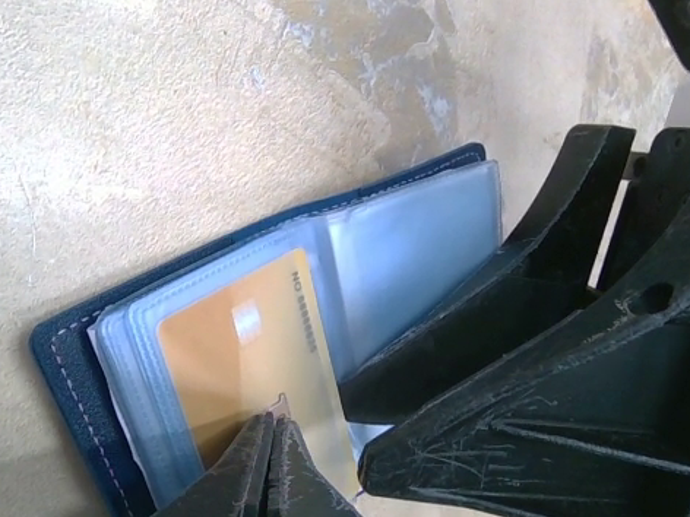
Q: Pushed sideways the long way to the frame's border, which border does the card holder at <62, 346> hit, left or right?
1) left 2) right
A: 2
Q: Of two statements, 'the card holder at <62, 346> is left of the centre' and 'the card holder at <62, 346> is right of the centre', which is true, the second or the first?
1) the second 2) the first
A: 2
